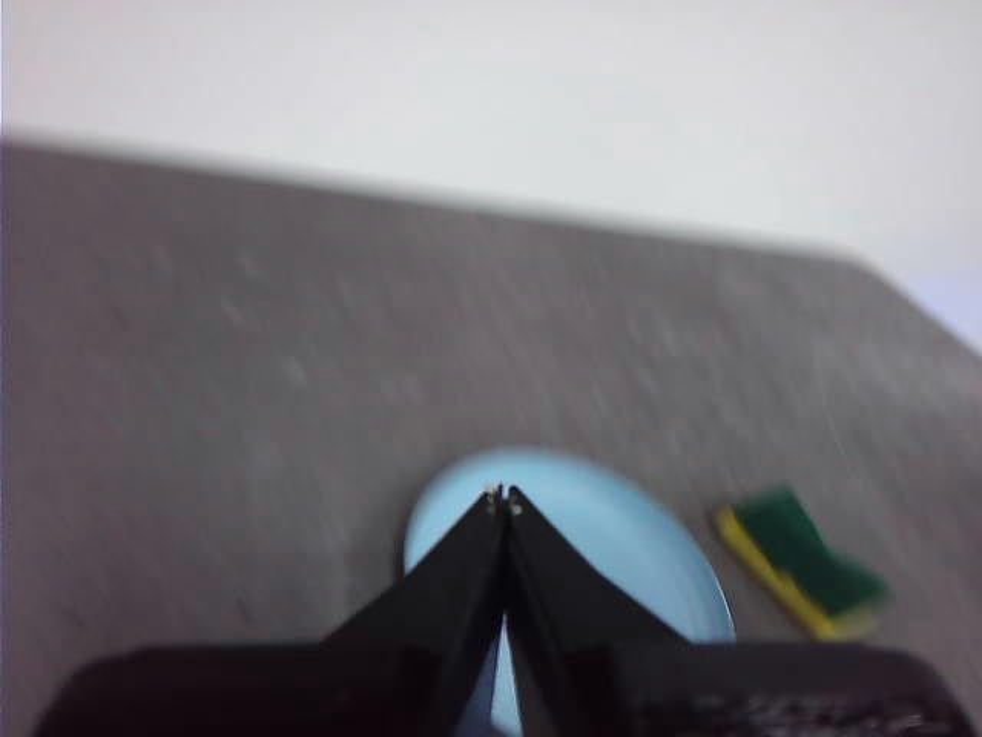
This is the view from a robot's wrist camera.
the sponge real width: 51mm
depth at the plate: 463mm
